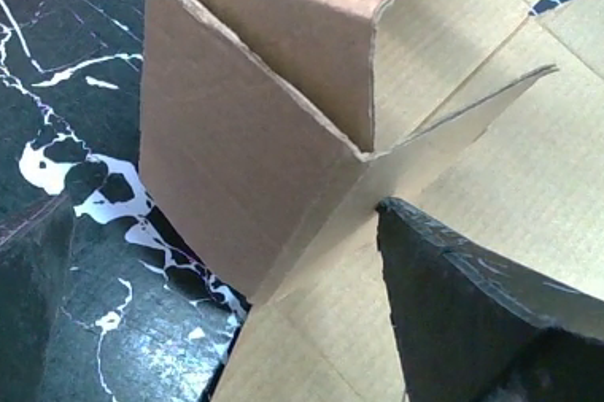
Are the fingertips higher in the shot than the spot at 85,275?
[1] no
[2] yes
2
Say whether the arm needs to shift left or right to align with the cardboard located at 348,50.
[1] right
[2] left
1
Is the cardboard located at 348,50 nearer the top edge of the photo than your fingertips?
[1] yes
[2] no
1
